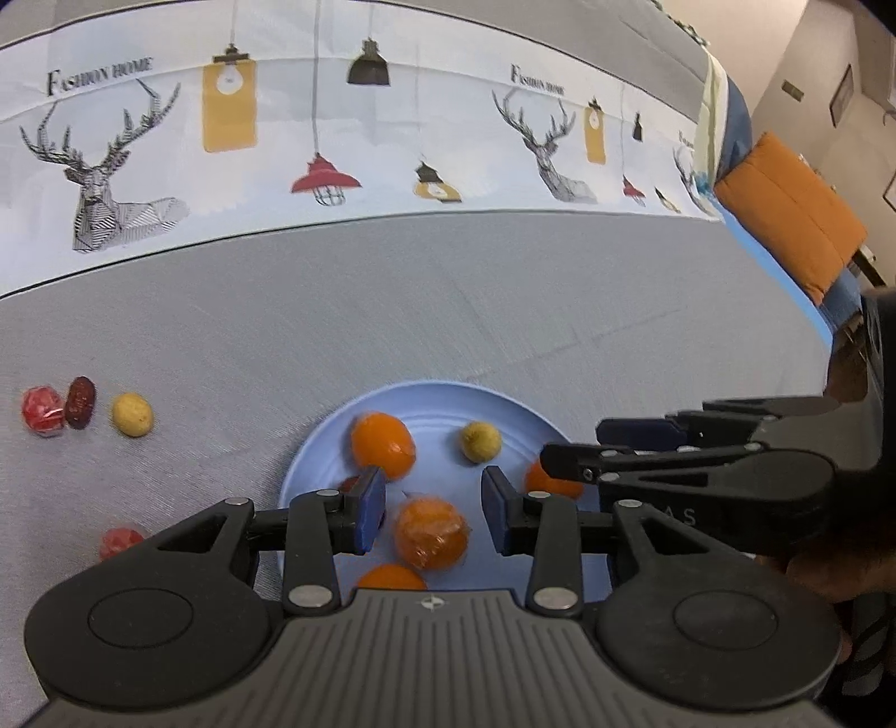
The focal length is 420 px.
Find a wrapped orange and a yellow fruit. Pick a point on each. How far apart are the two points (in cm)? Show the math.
Wrapped orange: pixel (429, 532), depth ≈ 19.5 cm
Yellow fruit: pixel (131, 414), depth ≈ 19.6 cm
Difference in the image plane ≈ 18.3 cm
Depth difference = 19.6 - 19.5 = 0.1 cm
Total distance = sqrt(difference in the image plane^2 + depth difference^2) = sqrt(18.3^2 + 0.1^2) = 18.3 cm
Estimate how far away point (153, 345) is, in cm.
24.8
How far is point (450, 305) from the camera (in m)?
0.358
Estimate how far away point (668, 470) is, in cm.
13.1
